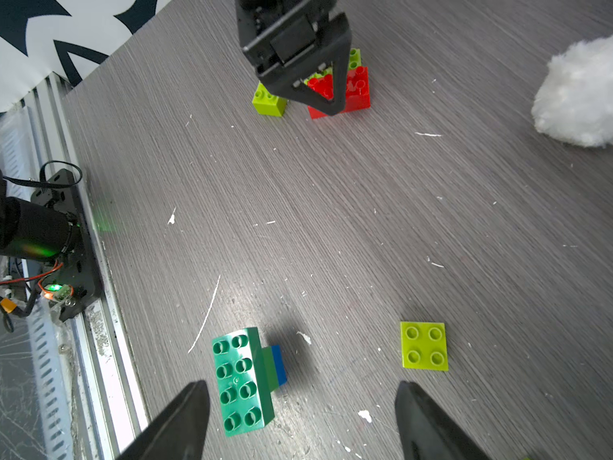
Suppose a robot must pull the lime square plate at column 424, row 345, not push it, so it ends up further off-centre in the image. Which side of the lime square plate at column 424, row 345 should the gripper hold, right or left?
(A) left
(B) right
B
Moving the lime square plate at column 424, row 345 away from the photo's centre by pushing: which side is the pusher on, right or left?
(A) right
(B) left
B
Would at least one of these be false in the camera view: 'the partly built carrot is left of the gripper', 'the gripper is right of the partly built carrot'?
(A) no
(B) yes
A
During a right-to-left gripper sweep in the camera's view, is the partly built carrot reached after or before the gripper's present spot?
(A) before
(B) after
B
